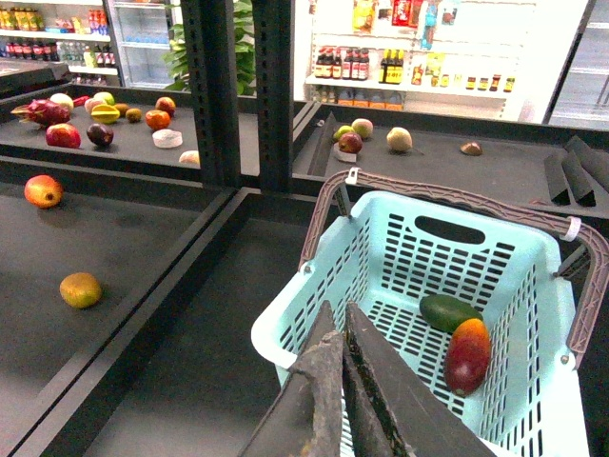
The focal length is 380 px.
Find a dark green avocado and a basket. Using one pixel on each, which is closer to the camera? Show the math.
Dark green avocado: at (449, 310), depth ≈ 59.3 cm
Basket: at (533, 287), depth ≈ 49.1 cm
Compare the depths: 49.1 < 59.3
Closer: basket
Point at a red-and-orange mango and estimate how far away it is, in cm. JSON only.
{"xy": [466, 355], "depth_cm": 51.2}
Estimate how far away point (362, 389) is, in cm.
7.7
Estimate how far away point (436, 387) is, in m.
0.528
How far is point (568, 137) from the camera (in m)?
1.423
